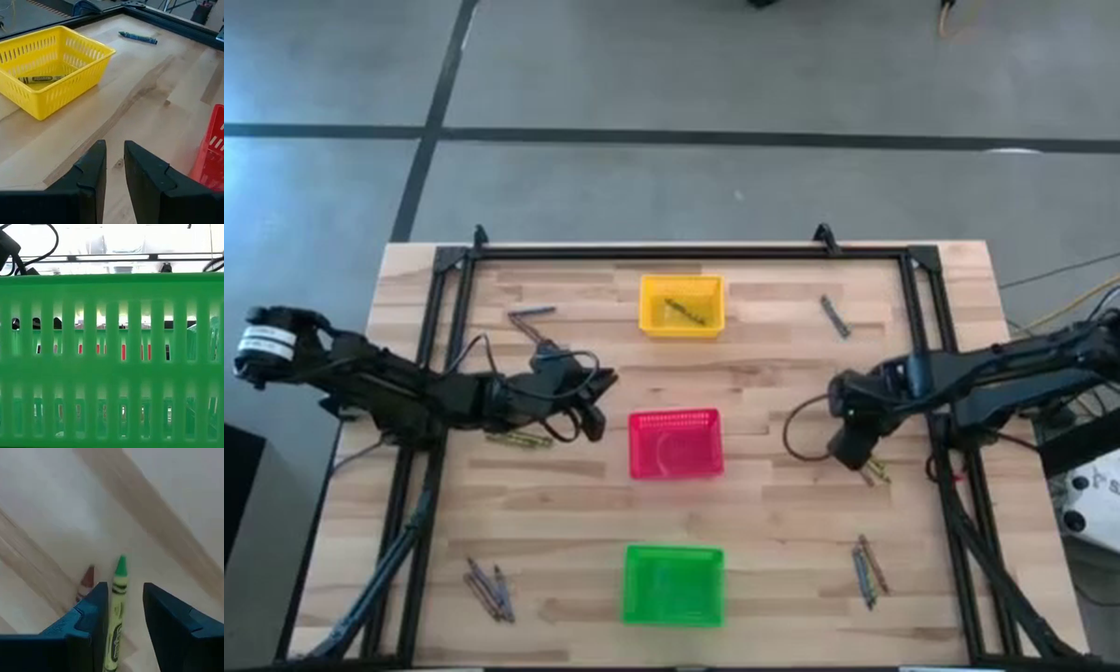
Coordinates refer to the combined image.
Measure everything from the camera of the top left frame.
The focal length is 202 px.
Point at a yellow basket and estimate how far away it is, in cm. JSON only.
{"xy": [46, 65], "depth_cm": 32.9}
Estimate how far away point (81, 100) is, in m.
0.29
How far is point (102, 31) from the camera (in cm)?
48.8
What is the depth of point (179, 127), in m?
0.28
